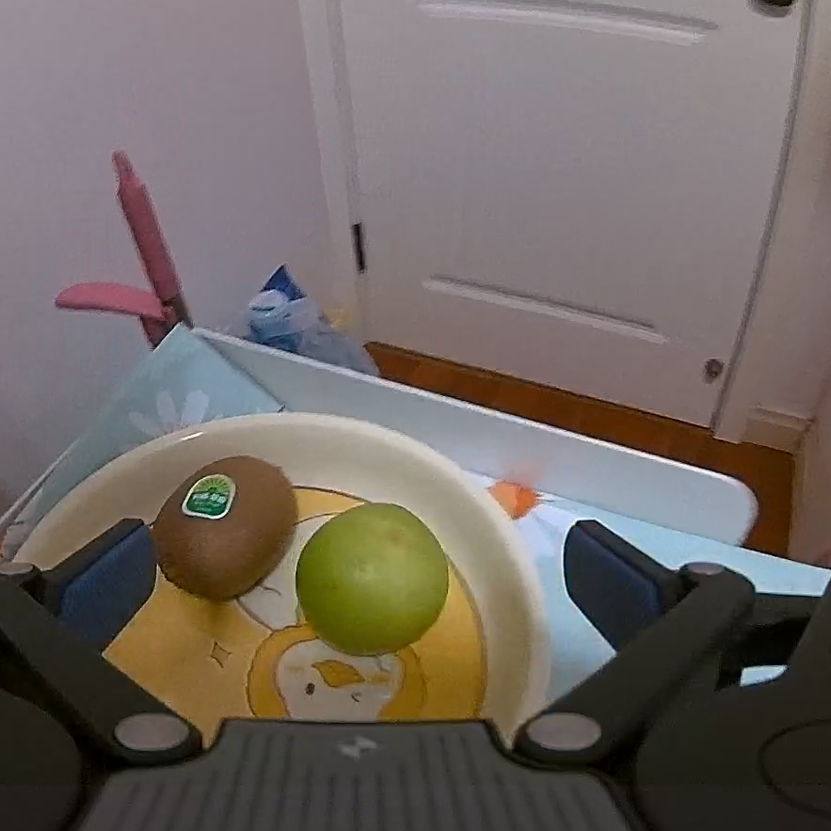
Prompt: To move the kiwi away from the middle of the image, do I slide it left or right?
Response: Left.

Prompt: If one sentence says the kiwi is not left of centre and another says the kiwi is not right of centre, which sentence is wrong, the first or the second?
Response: The first.

